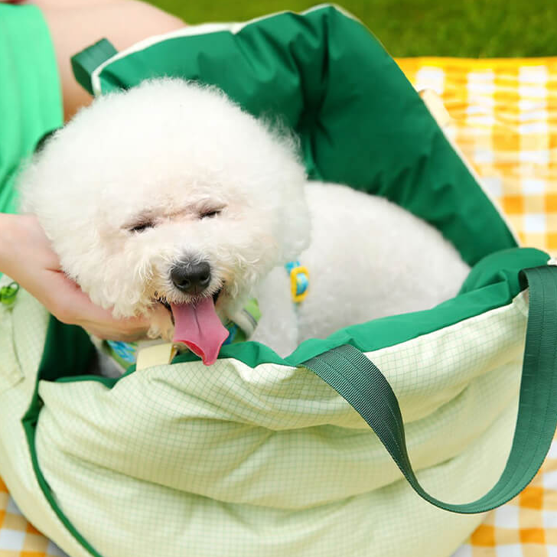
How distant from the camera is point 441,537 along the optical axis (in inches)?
38.5

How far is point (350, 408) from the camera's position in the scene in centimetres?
87

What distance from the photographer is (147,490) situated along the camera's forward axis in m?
0.94

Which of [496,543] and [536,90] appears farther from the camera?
[536,90]

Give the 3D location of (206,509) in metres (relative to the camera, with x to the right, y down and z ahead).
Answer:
(-0.09, 0.28, 0.96)

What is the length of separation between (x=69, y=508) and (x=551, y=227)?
3.04 feet

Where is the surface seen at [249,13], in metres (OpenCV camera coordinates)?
(-0.08, -0.69, 2.12)

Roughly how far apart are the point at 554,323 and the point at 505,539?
35cm

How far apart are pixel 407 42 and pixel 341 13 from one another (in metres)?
0.91

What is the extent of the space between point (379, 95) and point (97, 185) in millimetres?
556

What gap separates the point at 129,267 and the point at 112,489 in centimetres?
31

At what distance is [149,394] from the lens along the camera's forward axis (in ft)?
2.87

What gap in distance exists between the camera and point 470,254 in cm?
120

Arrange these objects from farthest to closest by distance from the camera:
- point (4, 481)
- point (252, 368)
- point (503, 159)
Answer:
point (503, 159)
point (4, 481)
point (252, 368)

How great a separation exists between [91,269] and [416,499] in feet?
1.62

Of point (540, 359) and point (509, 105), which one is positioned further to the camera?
point (509, 105)

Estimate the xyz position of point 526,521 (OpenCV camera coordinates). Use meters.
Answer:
(0.34, 0.33, 1.07)

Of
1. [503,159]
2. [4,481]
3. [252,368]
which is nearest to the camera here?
[252,368]

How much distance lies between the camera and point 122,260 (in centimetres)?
78

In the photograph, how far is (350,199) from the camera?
3.72 ft

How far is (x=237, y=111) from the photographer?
0.88 metres

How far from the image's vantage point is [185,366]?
861 mm

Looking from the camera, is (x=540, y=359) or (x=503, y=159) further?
(x=503, y=159)
